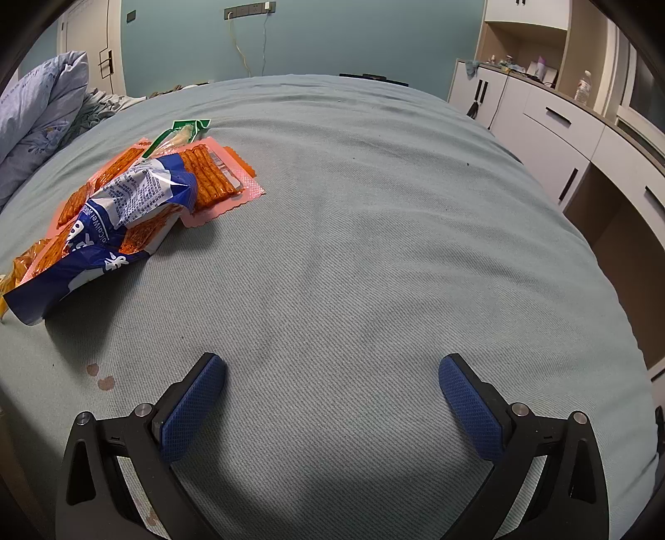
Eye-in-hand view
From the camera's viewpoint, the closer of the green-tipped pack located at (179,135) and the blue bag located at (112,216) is the blue bag.
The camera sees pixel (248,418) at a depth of 0.089 meters.
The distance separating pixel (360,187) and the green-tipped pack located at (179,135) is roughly 0.219 meters.
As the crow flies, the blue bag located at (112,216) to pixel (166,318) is 0.082 meters.
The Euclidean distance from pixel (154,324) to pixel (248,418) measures 0.067 meters.
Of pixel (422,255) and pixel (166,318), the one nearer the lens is pixel (166,318).
